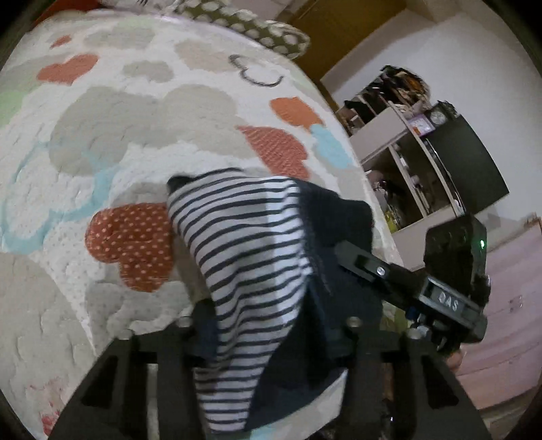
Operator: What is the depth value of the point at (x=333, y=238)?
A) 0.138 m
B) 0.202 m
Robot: A
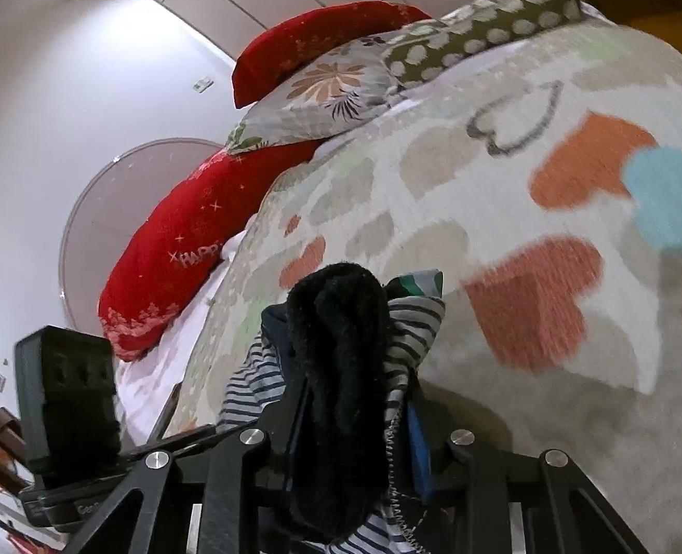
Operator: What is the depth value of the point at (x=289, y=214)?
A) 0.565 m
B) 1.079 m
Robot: A
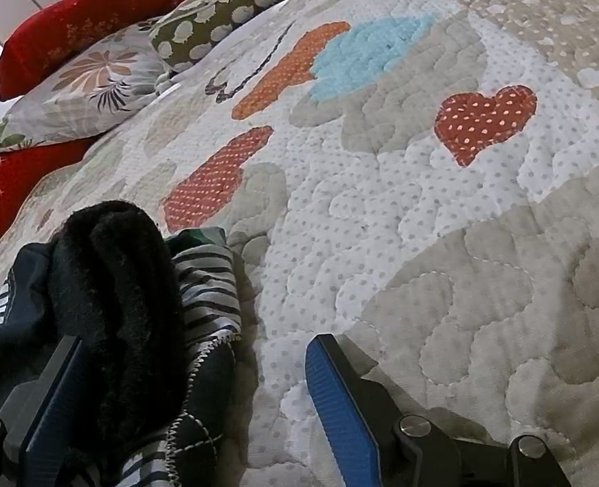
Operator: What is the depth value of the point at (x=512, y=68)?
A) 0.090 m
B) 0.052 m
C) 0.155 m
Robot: C
